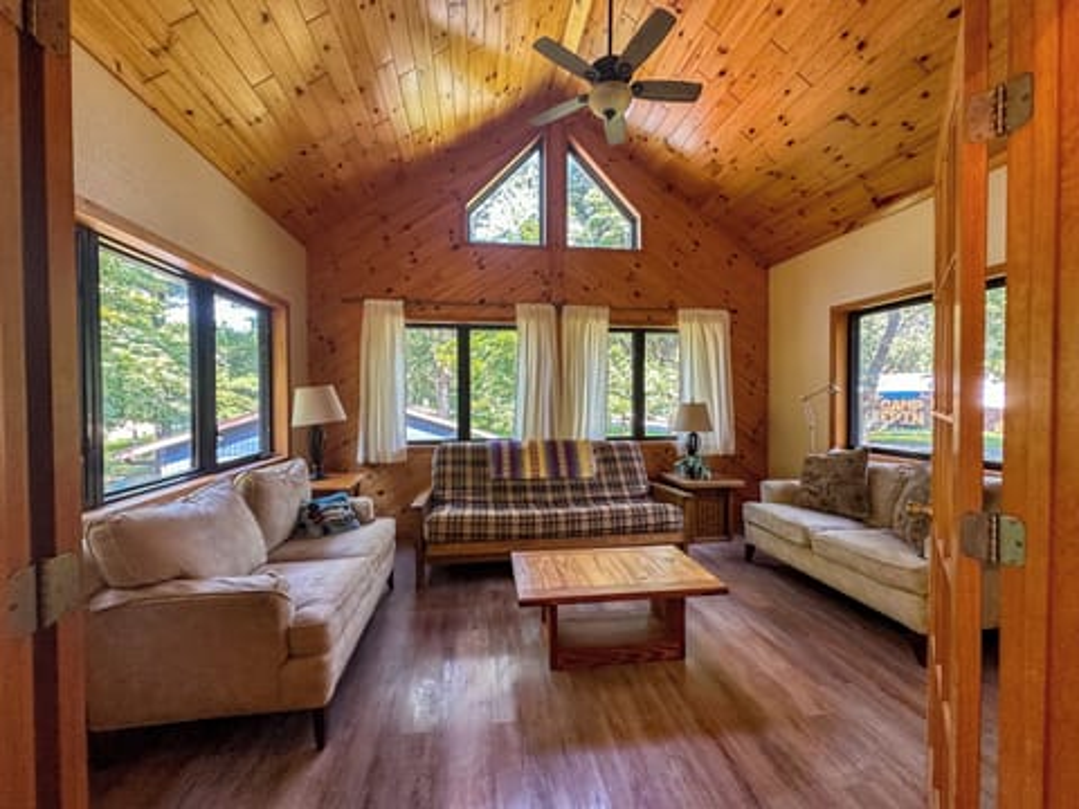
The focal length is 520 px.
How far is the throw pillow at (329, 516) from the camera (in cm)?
312.1
